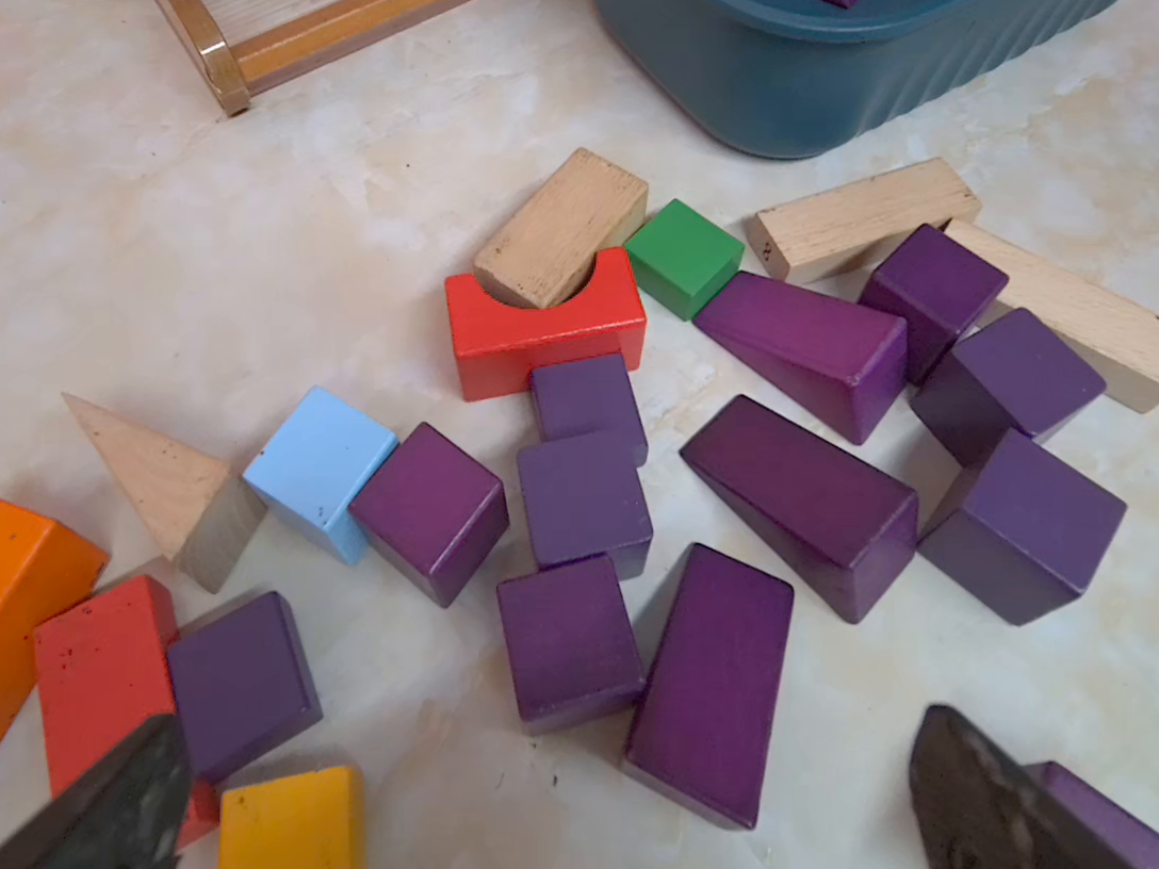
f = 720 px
**Question:** From the camera's view, would pushing the light blue block near <322, 454> on its left side make it slide toward the purple brick near <826, 507>?
a. no
b. yes
**Answer:** b

**Question:** If the purple brick near <826, 507> drifted to the right in the image and the light blue block near <322, 454> didn't move, would the two get closer horizontally?
a. yes
b. no
**Answer:** b

